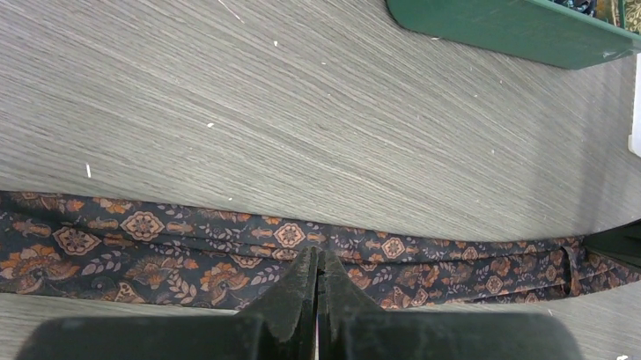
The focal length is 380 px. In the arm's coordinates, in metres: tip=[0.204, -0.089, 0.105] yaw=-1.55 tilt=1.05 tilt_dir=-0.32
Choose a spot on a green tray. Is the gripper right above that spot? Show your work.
Green tray: pixel (533, 30)
Going straight down, the gripper lands at: (238, 253)
Error right in the image ≈ 0.218 m
Error up in the image ≈ 0.177 m
Image right, in the arm's axes = (cos(yaw), sin(yaw)) = (cos(-1.55), sin(-1.55)) = (0.021, -1.000)
Image up, in the arm's axes = (-sin(yaw), cos(yaw)) = (1.000, 0.021)
Move = error right × image right + error up × image up = 0.218 × (0.021, -1.000) + 0.177 × (1.000, 0.021) = (0.182, -0.214) m
Target = tip + move = (0.204, -0.089) + (0.182, -0.214) = (0.386, -0.303) m
Distance to move = √(0.182² + (-0.214)²) = 0.281 m
Lined up (within 0.02 m)? 0.281 ≥ 0.02, so no
